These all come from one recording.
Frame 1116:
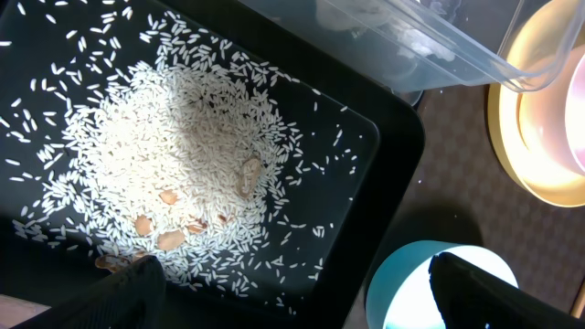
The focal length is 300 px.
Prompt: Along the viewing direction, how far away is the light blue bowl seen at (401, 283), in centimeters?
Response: The light blue bowl seen at (401, 283) appears at a camera distance of 21.2 centimetres.

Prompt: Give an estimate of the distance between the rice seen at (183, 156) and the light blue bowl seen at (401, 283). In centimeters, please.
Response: distance from the rice seen at (183, 156) to the light blue bowl seen at (401, 283) is roughly 17.6 centimetres

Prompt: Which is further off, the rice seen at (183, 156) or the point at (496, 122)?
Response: Of the rice seen at (183, 156) and the point at (496, 122), the one sitting further away is the point at (496, 122).

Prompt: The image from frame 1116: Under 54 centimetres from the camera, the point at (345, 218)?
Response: yes

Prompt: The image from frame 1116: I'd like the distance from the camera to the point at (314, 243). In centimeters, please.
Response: The z-distance from the camera to the point at (314, 243) is 22.7 centimetres.

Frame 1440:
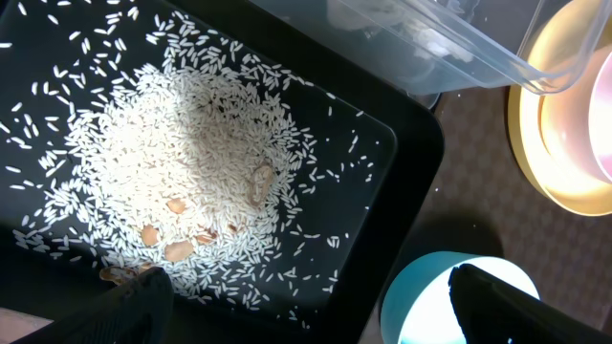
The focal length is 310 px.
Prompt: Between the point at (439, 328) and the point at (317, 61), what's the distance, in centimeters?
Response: Measured point to point, the point at (439, 328) and the point at (317, 61) are 23.4 centimetres apart.

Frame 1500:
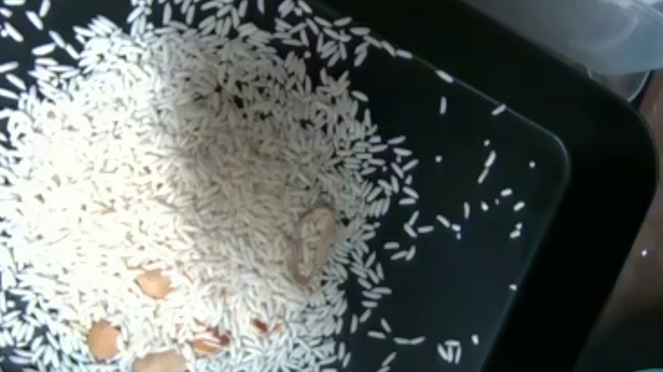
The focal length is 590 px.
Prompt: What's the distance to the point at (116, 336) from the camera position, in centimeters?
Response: The camera is separated from the point at (116, 336) by 20.2 centimetres.

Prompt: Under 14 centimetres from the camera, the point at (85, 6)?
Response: no

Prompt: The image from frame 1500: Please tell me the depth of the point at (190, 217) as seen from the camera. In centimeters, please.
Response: From the lens, the point at (190, 217) is about 20.4 centimetres away.

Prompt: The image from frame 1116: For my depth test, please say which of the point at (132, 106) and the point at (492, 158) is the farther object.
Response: When the point at (132, 106) and the point at (492, 158) are compared by camera distance, the farther is the point at (492, 158).

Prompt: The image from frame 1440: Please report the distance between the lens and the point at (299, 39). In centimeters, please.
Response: From the lens, the point at (299, 39) is about 17.4 centimetres away.

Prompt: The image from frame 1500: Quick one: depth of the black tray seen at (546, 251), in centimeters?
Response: Relative to the camera, the black tray seen at (546, 251) sits at a depth of 22.2 centimetres.

